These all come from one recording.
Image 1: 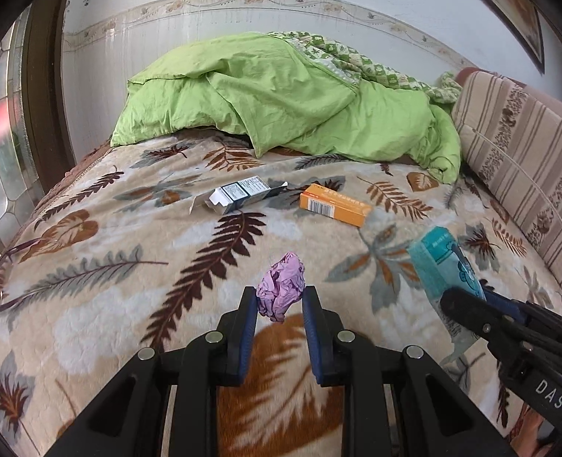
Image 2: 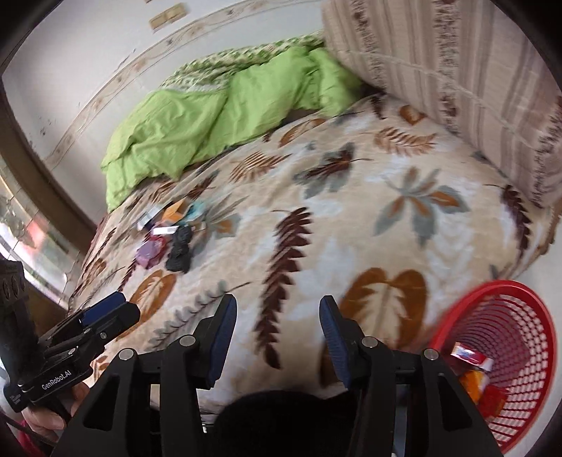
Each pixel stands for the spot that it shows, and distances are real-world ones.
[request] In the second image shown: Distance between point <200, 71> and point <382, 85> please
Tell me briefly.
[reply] approx 67.4 cm
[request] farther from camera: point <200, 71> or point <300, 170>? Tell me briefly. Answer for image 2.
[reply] Probably point <200, 71>.
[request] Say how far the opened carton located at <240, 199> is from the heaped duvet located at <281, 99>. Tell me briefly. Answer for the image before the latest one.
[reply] I get 29.3 cm.
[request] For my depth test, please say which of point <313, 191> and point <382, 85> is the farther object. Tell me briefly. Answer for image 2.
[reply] Point <382, 85> is further away.
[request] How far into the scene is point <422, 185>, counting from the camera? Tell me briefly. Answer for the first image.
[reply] Around 49.2 cm.
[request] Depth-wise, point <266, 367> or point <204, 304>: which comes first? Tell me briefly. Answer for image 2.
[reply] Point <266, 367>, I think.
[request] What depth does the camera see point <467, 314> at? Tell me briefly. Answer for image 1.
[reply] I'd estimate 8.7 cm.
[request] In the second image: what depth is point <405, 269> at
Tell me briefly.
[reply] Roughly 21.1 cm from the viewpoint.
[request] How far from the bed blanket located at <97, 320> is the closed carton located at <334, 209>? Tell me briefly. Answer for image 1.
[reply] Estimated: 32.8 cm.
